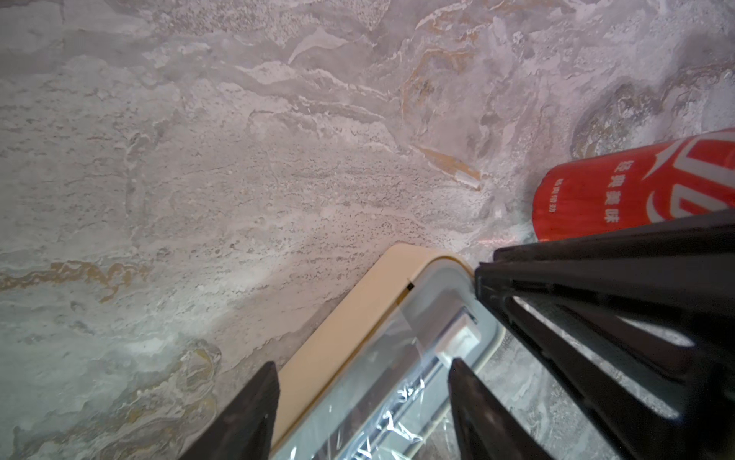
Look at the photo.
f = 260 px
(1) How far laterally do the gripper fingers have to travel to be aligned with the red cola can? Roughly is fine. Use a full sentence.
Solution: The lateral move that lines the hand up with the red cola can is 13 centimetres right.
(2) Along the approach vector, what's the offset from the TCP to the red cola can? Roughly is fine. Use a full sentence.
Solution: Ignoring sideways offset, the red cola can is ahead of the fingertips along the approach axis by 5 centimetres.
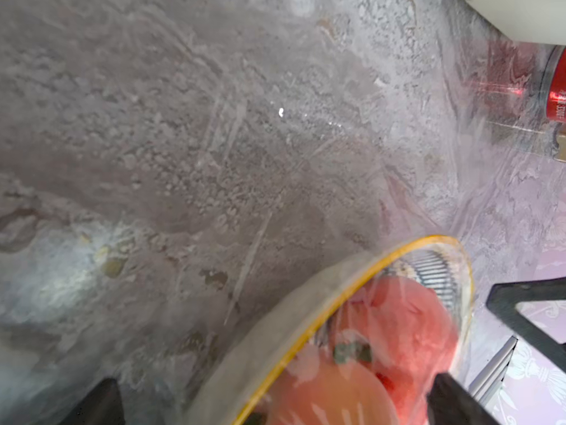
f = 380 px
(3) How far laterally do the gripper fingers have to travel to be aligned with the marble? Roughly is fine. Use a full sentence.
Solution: The lateral move that lines the hand up with the marble is 4 centimetres left.
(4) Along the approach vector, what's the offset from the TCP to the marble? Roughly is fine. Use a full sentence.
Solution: Ignoring sideways offset, the marble is ahead of the fingertips along the approach axis by 2 centimetres.
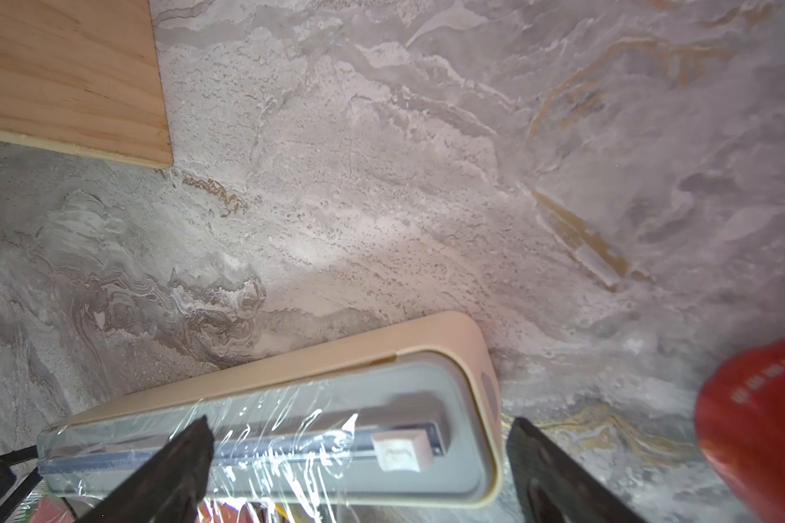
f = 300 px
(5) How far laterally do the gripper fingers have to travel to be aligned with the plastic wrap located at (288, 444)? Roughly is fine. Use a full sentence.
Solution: The lateral move that lines the hand up with the plastic wrap located at (288, 444) is 3 centimetres left.
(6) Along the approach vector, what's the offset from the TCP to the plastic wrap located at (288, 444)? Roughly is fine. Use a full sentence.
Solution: Ignoring sideways offset, the plastic wrap located at (288, 444) is ahead of the fingertips along the approach axis by 2 centimetres.
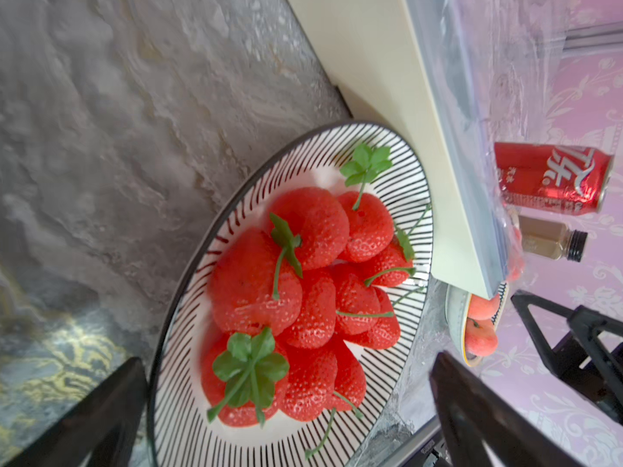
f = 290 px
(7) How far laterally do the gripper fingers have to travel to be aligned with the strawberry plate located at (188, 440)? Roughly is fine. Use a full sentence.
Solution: The lateral move that lines the hand up with the strawberry plate is 4 centimetres left.
